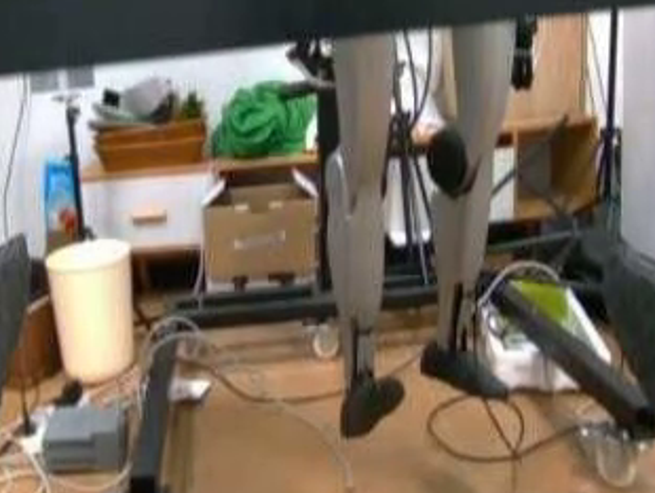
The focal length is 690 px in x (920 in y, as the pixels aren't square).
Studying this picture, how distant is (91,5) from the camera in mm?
241

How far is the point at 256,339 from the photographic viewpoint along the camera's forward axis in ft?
6.830

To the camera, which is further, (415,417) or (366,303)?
(415,417)

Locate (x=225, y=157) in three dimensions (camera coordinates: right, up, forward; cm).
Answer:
(-35.2, 23.1, 234.1)

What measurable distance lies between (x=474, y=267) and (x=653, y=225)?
1019mm

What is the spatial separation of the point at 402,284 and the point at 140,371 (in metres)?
0.793

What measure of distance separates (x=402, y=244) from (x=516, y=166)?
465 millimetres

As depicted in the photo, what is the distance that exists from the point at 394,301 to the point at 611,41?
977 mm

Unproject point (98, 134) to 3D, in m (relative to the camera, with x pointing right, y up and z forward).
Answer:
(-0.776, 0.287, 2.257)

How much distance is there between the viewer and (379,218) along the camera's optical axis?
1189 millimetres

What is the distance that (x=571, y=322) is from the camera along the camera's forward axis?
1.954m

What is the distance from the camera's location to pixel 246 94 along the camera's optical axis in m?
2.367

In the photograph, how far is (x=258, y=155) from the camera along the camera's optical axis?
2316 millimetres

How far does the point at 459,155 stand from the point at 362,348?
12.25 inches

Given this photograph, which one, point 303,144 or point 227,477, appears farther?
point 303,144

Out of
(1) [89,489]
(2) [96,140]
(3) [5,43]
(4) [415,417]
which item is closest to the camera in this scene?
(3) [5,43]

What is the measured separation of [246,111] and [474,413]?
109.4 cm

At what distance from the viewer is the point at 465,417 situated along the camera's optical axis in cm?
168.2

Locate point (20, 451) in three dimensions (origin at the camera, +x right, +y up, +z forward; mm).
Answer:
(-742, -372, 1580)

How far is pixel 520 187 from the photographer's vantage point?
2.550 m

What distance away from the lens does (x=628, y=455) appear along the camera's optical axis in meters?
1.388

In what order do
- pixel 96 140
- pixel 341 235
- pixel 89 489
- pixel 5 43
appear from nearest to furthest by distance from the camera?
pixel 5 43
pixel 341 235
pixel 89 489
pixel 96 140
